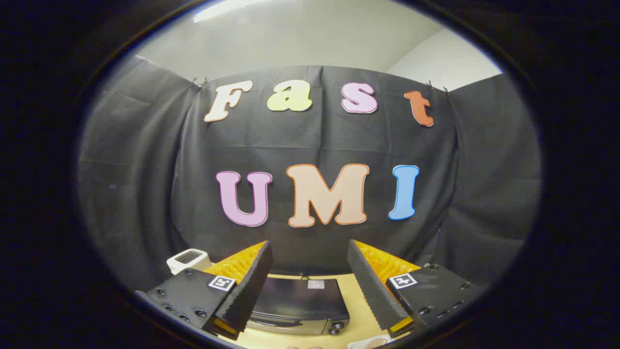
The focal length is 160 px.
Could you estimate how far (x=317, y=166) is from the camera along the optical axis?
0.71 meters

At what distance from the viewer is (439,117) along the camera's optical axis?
2.412 feet

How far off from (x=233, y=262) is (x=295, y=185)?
605 millimetres

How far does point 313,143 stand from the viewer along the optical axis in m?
0.72

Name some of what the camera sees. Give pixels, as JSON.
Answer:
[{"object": "white plate", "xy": [370, 343]}, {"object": "dark toaster oven", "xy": [301, 305]}, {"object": "light wooden table", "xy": [355, 310]}, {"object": "white toaster", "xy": [187, 260]}]

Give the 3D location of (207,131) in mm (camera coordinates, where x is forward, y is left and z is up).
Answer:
(736, 621, 329)

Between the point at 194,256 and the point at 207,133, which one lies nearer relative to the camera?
the point at 194,256

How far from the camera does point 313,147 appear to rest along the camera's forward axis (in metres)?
0.72

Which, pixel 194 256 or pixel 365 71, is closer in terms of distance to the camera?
pixel 194 256

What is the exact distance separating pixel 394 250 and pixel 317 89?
1089 millimetres

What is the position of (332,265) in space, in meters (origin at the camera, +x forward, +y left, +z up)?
(0.686, -0.092, -0.489)

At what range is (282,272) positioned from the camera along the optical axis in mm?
683

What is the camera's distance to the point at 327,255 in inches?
27.10

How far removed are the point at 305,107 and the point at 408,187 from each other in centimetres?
71.0

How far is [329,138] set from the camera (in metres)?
0.72

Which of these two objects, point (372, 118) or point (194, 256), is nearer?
point (194, 256)

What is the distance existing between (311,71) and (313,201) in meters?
0.89

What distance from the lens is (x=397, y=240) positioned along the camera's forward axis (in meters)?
0.69
